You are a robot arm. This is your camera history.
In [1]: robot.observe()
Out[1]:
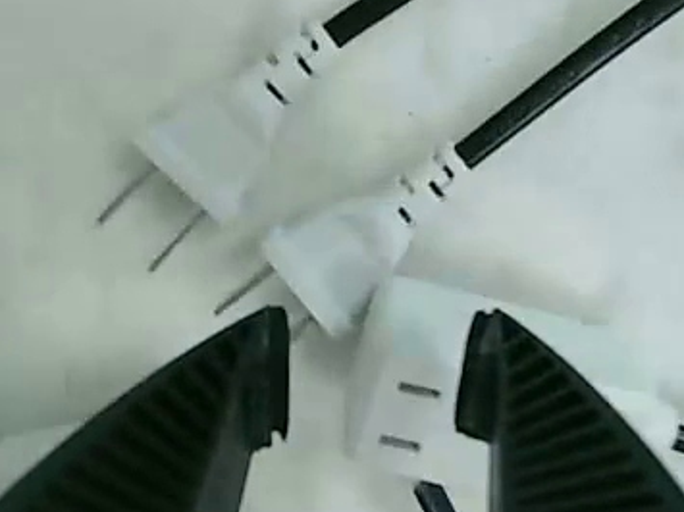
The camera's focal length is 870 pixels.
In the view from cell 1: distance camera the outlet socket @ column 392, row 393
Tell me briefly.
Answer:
15.0 cm.
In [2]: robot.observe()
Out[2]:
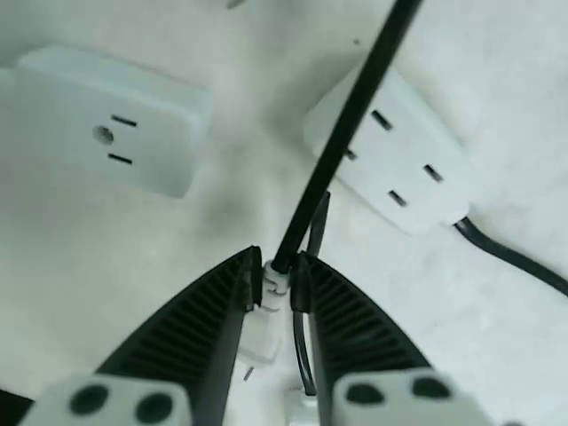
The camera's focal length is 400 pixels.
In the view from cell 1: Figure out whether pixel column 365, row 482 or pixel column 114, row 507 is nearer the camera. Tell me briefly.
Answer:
Pixel column 114, row 507.
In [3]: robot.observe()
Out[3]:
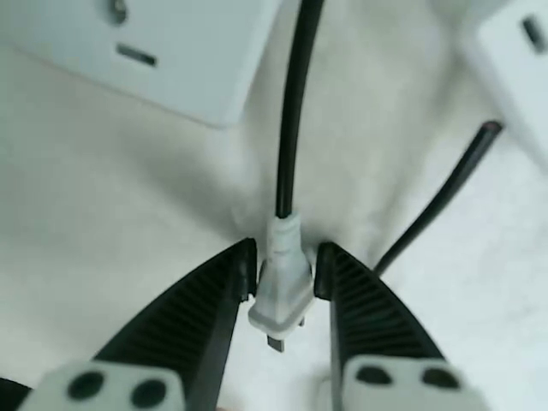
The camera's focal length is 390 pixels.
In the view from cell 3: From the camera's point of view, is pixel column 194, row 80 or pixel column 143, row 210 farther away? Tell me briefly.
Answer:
That's pixel column 143, row 210.
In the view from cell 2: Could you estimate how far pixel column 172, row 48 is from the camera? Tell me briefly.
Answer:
The camera is 11.7 cm from pixel column 172, row 48.
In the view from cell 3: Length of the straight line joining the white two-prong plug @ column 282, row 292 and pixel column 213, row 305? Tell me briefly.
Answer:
approx 2.7 cm
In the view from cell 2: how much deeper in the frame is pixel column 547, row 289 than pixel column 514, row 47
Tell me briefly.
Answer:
That's about 5.0 cm.
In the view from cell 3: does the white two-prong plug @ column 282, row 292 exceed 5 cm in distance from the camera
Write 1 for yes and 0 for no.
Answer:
1
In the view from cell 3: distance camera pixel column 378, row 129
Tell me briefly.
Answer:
9.6 cm or so.
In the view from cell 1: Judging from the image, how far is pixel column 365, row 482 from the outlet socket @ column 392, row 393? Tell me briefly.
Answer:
About 3.7 cm apart.
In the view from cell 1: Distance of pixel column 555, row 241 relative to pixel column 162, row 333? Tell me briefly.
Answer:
Estimated: 8.1 cm.
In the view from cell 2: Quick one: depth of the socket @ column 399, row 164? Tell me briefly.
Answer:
It's about 11.3 cm away.
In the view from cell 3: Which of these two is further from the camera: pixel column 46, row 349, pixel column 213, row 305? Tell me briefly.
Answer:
Pixel column 46, row 349 is farther.
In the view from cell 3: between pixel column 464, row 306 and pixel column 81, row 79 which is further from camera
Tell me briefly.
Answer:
Pixel column 464, row 306 is farther.
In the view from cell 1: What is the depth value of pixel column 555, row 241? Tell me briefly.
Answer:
Around 16.8 cm.
